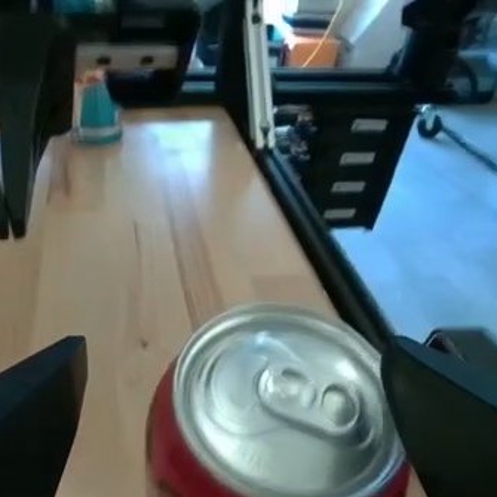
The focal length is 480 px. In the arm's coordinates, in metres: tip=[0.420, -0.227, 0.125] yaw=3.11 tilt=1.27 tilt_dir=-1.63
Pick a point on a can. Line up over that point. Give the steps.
Can: at (275, 453)
Going straight down, the gripper lands at: (225, 381)
Gap right in the picture ≈ 0.010 m
Gap up in the picture ≈ -0.018 m
Picture right, in the arm's axes = (cos(yaw), sin(yaw)) = (cos(3.11), sin(3.11)) = (-1.000, 0.032)
Picture up, in the arm's axes = (-sin(yaw), cos(yaw)) = (-0.032, -1.000)
Move = gap right * picture right + gap up * picture up = 0.010 * (-1.000, 0.032) + (-0.018) * (-0.032, -1.000) = (-0.009, 0.018) m
New position = tip + move = (0.420, -0.227) + (-0.009, 0.018) = (0.411, -0.209) m
Distance to move = sqrt((-0.009)^2 + 0.018^2) = 0.02012 m
Lined up to begin with (within 0.02 m)? 0.02012 >= 0.02, so no
